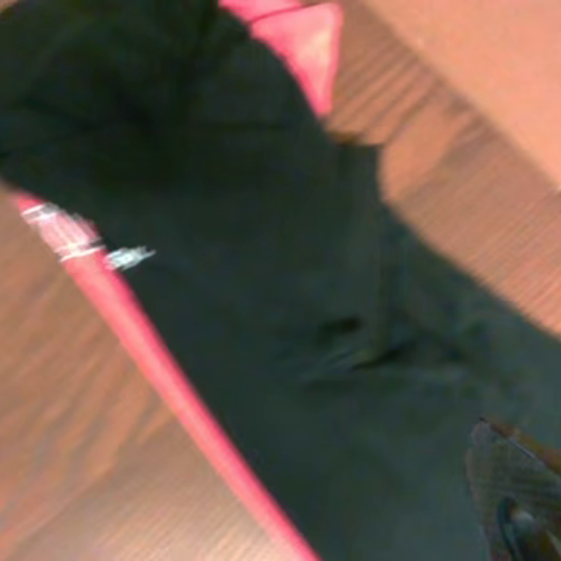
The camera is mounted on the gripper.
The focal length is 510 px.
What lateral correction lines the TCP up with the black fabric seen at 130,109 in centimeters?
5.9 centimetres to the left

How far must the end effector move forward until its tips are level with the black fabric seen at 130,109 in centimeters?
Approx. 29.0 centimetres

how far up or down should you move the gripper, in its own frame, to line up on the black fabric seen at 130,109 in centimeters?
3.3 centimetres up

